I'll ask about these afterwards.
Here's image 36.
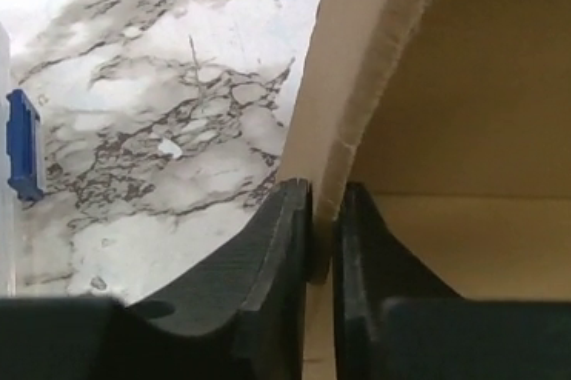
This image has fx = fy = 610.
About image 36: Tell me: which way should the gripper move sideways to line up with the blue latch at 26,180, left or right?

Left

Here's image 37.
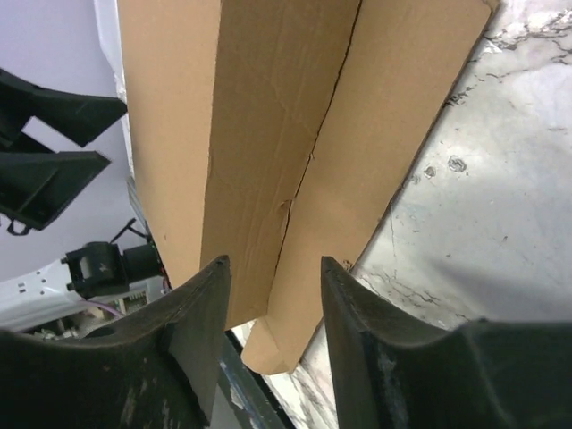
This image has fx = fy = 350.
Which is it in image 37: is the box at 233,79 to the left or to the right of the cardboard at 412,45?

Left

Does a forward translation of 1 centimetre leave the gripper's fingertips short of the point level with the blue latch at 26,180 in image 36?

Yes

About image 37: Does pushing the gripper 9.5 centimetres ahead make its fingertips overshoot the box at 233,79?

Yes

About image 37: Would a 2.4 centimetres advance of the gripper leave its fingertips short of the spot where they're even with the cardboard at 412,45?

Yes

